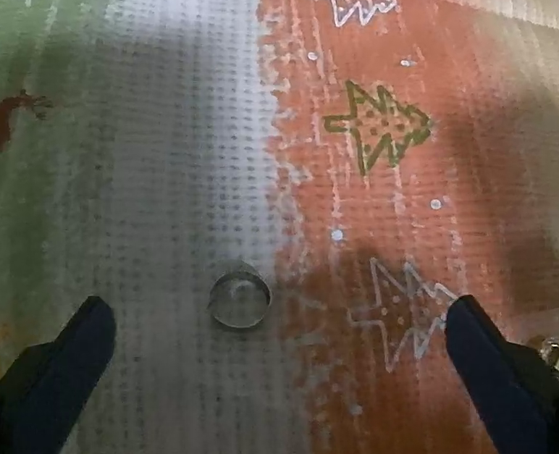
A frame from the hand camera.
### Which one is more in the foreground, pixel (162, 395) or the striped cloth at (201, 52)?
Looking at pixel (162, 395) and the striped cloth at (201, 52), what sits nearer the lens is pixel (162, 395).

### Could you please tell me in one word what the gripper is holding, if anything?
Nothing

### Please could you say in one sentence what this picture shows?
The picture shows a small round, clear or silvery object on a colourful cloth patterned with tree outlines, with two dark gripper fingers at the lower corners.

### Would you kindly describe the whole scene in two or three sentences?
A textured cloth with green, whitish-grey and orange-red bands covers the surface, and the orange-red band is decorated with tree outlines and small pale dots. A small round object with a thin rim, which looks clear or silvery, sits on the whitish-grey band. Two dark gripper fingers reach in from the lower left and lower right, and part of a shiny object shows at the right edge.

